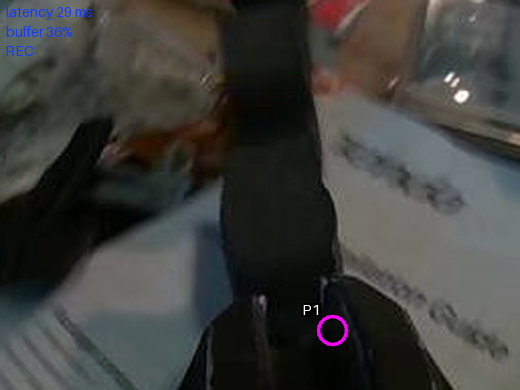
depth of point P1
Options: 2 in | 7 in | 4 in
4 in
